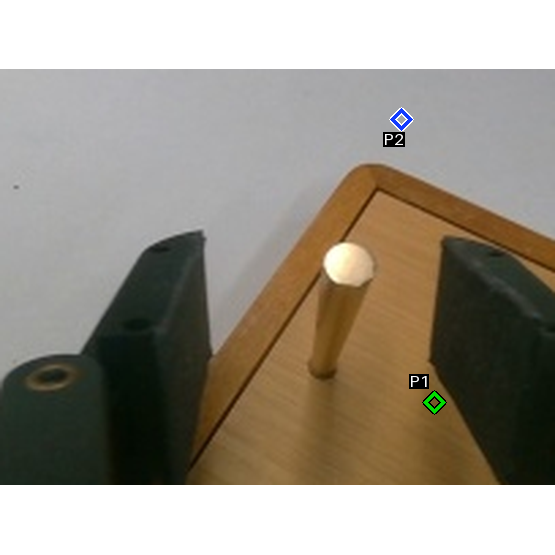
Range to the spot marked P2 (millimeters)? 202
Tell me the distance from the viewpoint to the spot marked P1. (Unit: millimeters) 119
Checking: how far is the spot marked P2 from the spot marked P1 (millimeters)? 115
